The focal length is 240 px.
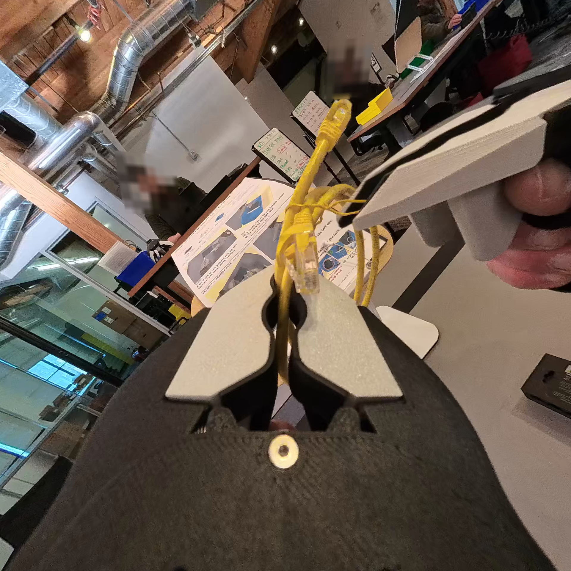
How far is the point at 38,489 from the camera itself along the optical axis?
2.459ft

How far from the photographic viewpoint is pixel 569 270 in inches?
4.89

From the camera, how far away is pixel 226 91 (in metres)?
4.060

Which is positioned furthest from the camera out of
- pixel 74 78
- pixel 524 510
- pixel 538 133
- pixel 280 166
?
pixel 74 78

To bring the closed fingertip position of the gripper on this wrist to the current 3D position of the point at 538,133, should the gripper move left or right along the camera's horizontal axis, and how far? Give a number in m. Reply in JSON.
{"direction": "right", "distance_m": 0.081}

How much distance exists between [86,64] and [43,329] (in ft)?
13.800

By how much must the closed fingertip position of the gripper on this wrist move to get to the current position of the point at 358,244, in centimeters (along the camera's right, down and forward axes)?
(4.8, -1.7, 1.6)

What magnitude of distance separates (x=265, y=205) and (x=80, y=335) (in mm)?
6202

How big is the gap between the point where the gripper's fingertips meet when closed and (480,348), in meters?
0.367

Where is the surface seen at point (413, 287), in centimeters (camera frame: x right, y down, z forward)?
(27.7, 0.4, 51.9)

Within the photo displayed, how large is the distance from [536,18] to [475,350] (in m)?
4.378

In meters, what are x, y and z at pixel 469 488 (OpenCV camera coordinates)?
(0.036, 0.040, 0.047)

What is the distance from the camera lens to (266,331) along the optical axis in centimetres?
8.3

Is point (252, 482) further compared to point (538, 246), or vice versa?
point (538, 246)

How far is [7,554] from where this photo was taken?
2.930 meters

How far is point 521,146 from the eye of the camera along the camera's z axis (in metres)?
0.079

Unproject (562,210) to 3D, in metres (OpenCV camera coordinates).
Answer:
(0.109, -0.030, 0.094)

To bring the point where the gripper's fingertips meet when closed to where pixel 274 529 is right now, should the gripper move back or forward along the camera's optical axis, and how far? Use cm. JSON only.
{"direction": "back", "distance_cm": 10.3}

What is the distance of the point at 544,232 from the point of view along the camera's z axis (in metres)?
0.115

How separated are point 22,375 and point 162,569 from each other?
274.53 inches

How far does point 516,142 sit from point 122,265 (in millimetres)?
1678

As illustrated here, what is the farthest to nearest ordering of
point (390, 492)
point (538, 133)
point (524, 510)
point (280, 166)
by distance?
point (280, 166), point (524, 510), point (538, 133), point (390, 492)

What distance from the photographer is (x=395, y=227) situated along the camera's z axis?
7.132ft

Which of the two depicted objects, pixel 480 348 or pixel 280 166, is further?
pixel 280 166

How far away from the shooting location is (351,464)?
0.047 m

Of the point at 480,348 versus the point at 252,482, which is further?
the point at 480,348

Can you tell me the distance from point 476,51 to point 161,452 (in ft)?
12.158
